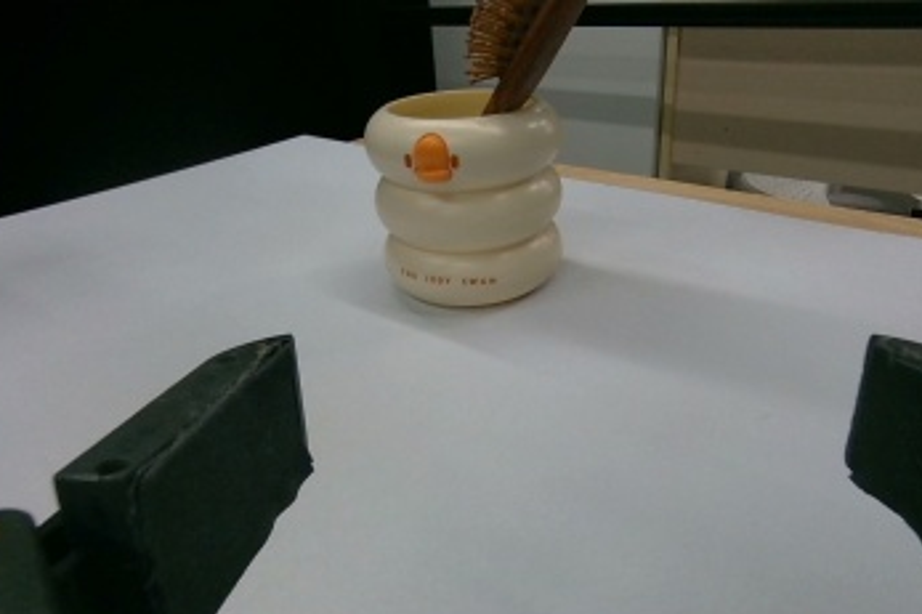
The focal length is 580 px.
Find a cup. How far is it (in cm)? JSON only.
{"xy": [471, 184], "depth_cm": 27.4}
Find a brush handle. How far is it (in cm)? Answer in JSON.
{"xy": [524, 59], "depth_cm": 25.9}
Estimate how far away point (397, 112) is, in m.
0.312
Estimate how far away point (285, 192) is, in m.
0.508
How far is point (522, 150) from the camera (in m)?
0.276
